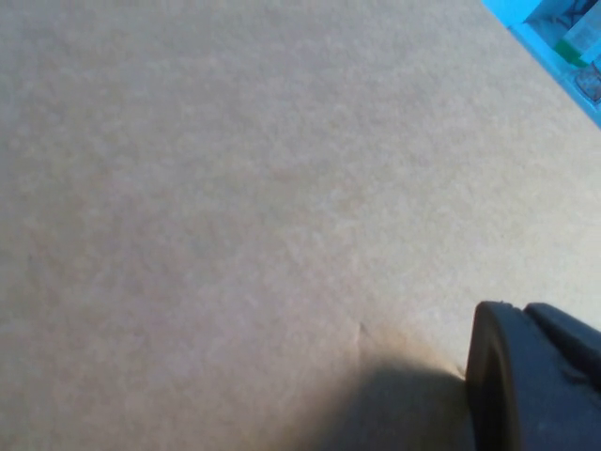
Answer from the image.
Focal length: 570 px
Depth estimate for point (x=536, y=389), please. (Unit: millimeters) Looks like 86 millimeters.
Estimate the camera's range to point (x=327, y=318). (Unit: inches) The camera is 4.7 inches from point (x=327, y=318).
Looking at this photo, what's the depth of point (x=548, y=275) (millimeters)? It's roughly 151 millimeters from the lens.
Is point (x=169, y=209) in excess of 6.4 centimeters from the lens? yes
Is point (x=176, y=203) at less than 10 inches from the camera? yes
